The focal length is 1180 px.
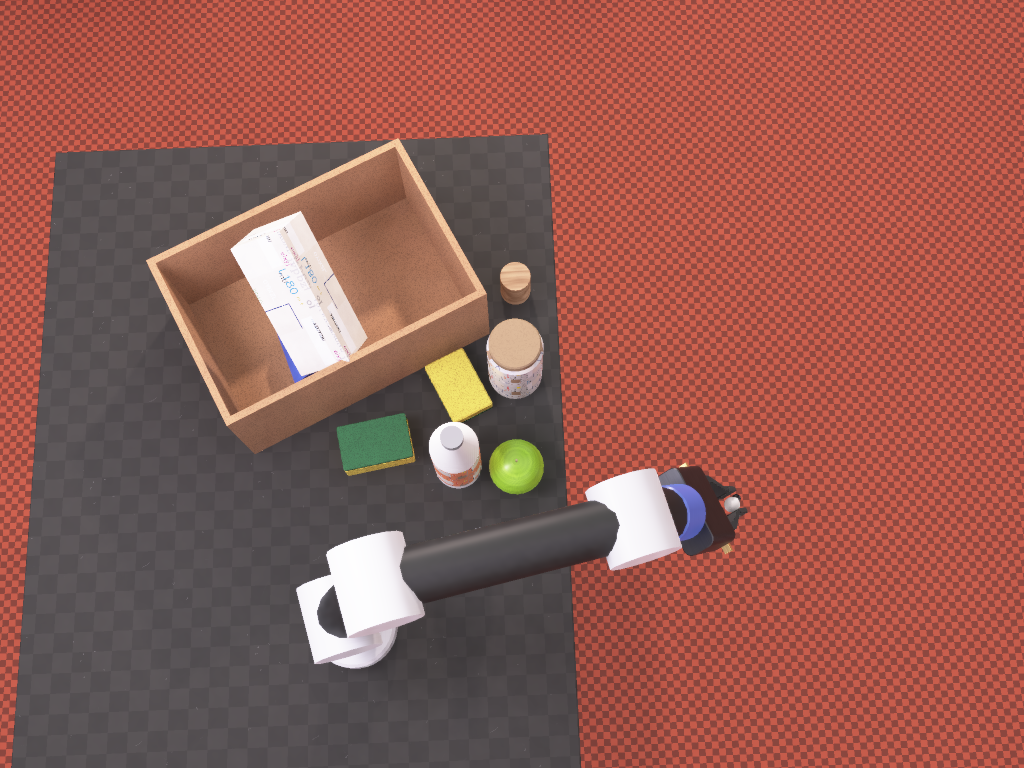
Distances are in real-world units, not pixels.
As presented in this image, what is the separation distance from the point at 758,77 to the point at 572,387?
2.926 ft

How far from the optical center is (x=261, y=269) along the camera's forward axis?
59.30 inches

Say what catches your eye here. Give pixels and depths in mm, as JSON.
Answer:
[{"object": "cylinder", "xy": [515, 283], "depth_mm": 1688}, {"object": "jar", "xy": [515, 358], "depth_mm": 1565}]

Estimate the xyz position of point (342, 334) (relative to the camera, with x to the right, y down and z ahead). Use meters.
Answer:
(-0.222, -0.065, 1.543)

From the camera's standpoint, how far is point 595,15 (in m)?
2.860

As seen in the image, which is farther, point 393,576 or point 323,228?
point 323,228

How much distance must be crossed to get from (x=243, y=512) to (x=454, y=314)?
1.365 ft

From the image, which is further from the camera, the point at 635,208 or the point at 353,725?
the point at 635,208

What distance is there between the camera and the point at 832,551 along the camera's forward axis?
250.6cm

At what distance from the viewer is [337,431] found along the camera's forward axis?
1.651 meters

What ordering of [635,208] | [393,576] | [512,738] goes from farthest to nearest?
[635,208], [512,738], [393,576]

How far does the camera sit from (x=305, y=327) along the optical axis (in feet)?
5.029

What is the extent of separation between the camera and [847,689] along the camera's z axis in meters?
2.429

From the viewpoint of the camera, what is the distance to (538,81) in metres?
2.813

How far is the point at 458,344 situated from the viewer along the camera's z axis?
5.585ft

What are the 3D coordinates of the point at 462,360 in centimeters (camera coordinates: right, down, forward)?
(-7.1, -3.4, 169.3)

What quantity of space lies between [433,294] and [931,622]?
1.380 meters

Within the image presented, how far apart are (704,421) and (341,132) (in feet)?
3.554
